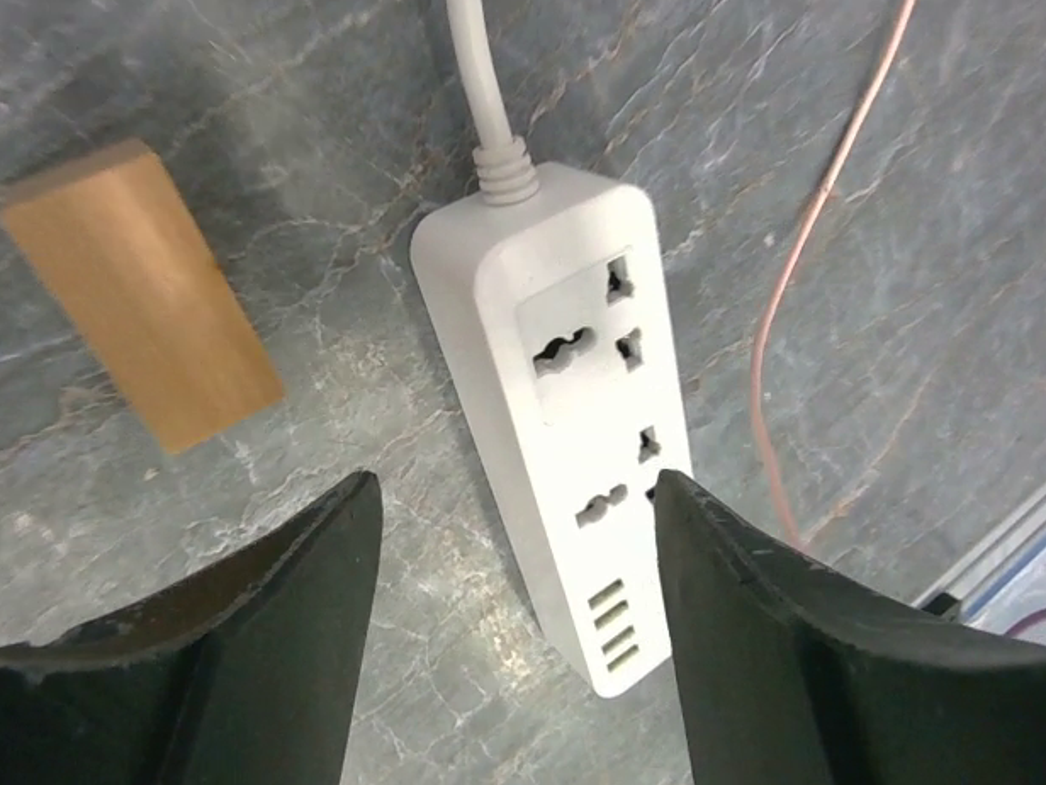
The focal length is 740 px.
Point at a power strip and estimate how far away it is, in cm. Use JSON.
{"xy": [566, 410], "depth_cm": 17.5}
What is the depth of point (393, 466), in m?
0.19
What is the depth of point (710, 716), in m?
0.10
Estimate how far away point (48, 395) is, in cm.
14.4
